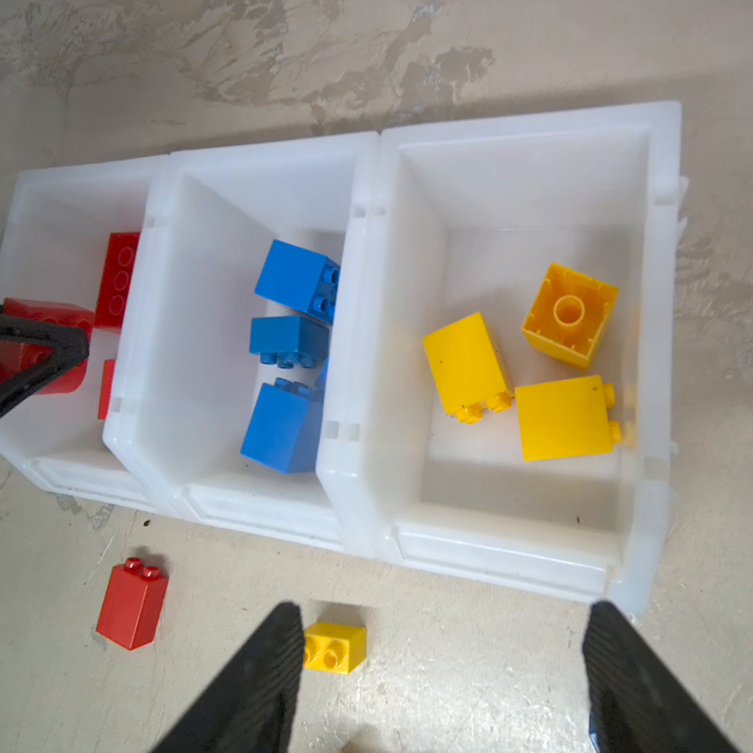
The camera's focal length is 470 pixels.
Suppose you tipped the photo onto its side so its top edge faced right. Which of the yellow brick at <565, 421> or the small blue brick at <301, 277> would sit nearer the right edge?
the small blue brick
Would it be false to say the yellow brick at <565, 421> is to the right of the small blue brick at <301, 277> from the camera's view?
no
Which way would a fan aimed from the small blue brick at <301, 277> at the yellow brick at <565, 421> push the air, left or right as seen by the camera?
right
